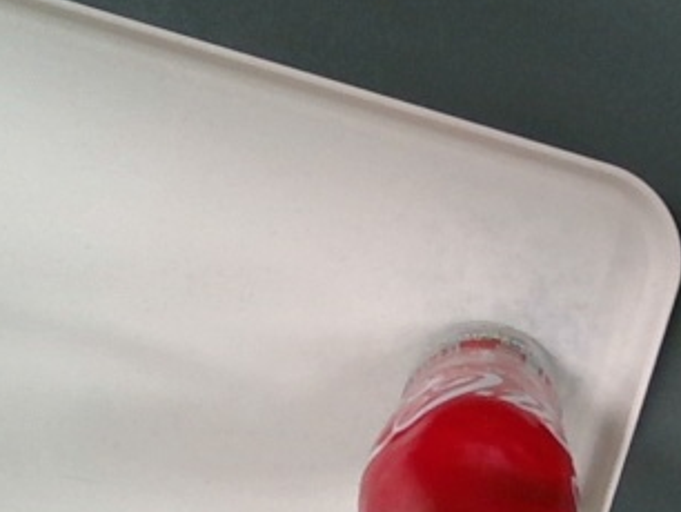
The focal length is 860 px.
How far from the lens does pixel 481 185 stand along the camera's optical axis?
0.307 metres

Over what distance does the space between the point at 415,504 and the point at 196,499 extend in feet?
0.599

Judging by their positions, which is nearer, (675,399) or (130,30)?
(675,399)

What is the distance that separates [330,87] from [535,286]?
0.102 meters

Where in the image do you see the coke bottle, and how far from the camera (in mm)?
(468, 468), 166 mm

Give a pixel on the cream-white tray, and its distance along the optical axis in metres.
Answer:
(67, 330), 0.332 metres

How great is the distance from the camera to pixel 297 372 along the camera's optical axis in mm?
318

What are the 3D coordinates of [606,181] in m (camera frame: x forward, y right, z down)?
(0.299, 0.095, -0.027)

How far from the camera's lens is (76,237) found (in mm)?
332

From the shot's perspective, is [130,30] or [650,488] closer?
[650,488]

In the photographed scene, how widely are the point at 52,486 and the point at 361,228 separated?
148mm

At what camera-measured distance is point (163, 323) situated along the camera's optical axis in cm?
32.6

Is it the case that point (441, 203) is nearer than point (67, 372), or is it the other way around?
point (441, 203)

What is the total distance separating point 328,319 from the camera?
31.6 centimetres

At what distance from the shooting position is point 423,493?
16.1 centimetres

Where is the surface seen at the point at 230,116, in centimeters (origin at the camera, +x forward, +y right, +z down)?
(32.3, -3.8, -5.0)

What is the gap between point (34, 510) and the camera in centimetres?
33.4

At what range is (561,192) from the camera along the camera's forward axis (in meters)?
0.302

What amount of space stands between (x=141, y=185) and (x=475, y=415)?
0.607 feet
